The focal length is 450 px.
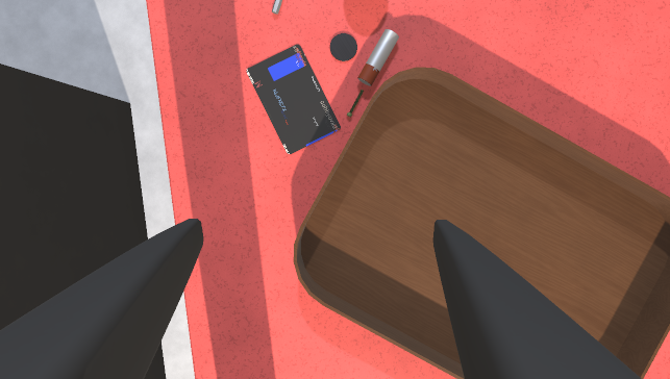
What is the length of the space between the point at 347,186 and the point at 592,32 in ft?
0.867

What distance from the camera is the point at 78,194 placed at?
0.848 meters

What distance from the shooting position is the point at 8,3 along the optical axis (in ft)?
3.569

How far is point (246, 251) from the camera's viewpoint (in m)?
0.407

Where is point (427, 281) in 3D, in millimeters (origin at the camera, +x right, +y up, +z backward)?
(84, -83, -402)

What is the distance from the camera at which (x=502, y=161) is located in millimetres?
395

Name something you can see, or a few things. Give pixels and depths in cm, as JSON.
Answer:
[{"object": "bolt", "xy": [354, 103], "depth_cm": 39.5}, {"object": "coin", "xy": [343, 47], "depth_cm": 39.4}, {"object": "card", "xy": [293, 99], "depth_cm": 39.8}, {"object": "battery", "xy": [378, 57], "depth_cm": 38.2}, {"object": "tray", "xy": [506, 203], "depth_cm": 39.7}]

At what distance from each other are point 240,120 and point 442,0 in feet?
0.696

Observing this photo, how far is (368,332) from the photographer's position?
1.339ft

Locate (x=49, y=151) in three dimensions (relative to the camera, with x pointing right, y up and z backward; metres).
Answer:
(-0.484, 0.066, -0.778)

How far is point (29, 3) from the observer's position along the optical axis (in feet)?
3.566

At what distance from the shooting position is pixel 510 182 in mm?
396

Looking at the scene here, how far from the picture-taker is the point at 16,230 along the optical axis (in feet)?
2.246

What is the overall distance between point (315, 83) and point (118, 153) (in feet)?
2.518
